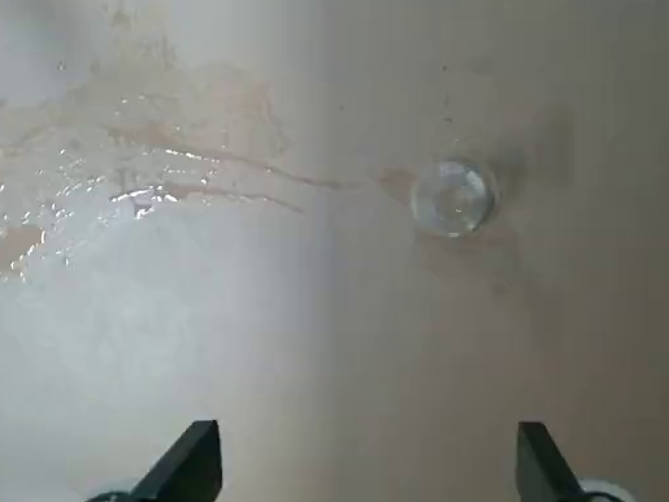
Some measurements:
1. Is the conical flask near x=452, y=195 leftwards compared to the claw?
nope
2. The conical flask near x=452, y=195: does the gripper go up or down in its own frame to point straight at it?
up
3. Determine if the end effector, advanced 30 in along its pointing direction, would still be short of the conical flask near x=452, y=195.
nope
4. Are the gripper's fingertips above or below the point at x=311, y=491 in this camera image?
above
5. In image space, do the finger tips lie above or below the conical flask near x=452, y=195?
below
